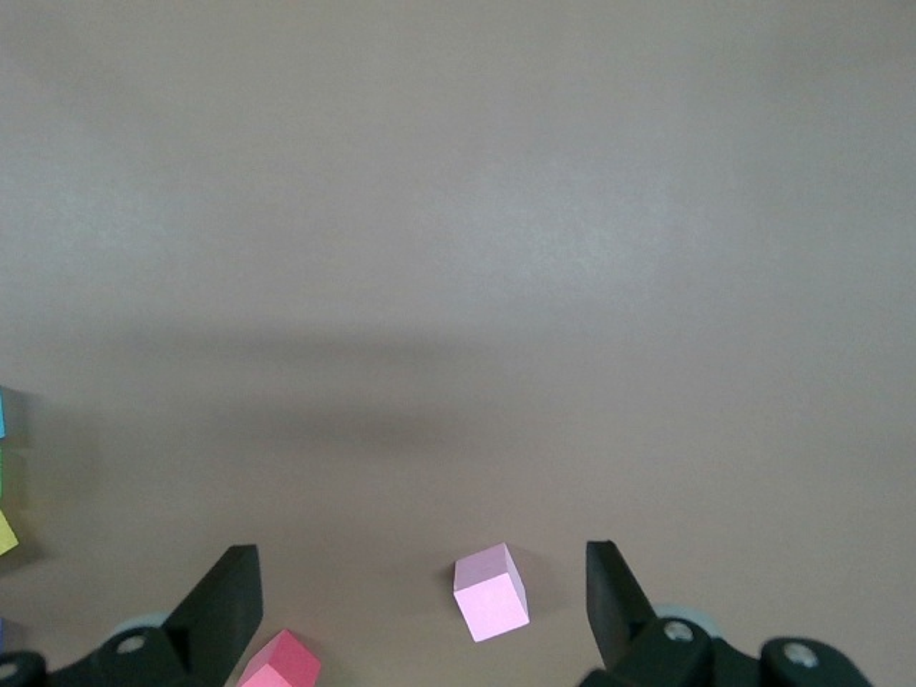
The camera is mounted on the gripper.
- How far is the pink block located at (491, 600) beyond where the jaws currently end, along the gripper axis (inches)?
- 14.3 in
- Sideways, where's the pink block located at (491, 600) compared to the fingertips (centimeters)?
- right 4.5 cm
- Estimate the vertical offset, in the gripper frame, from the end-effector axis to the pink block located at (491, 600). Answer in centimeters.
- down 23.9 cm
